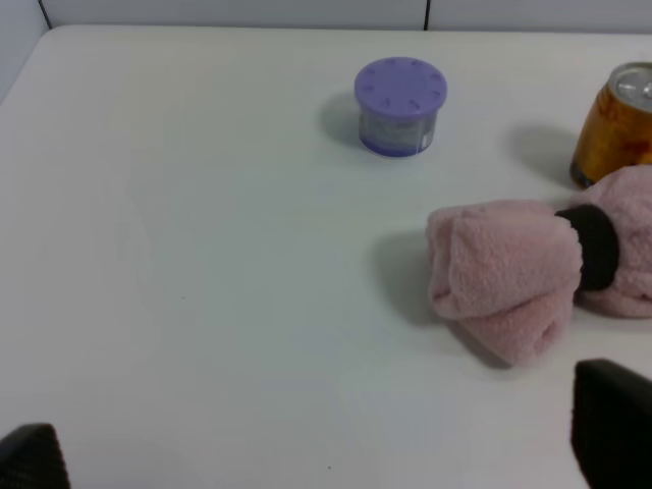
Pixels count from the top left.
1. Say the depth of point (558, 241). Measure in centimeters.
It's 38.9 centimeters away.
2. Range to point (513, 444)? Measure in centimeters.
The camera is 38.1 centimeters from point (513, 444).
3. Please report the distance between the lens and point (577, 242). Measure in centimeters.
Somewhere near 39.4 centimeters.
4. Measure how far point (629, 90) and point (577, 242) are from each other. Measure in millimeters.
About 141 millimeters.
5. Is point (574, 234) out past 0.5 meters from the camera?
no
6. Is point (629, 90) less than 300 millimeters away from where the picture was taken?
no
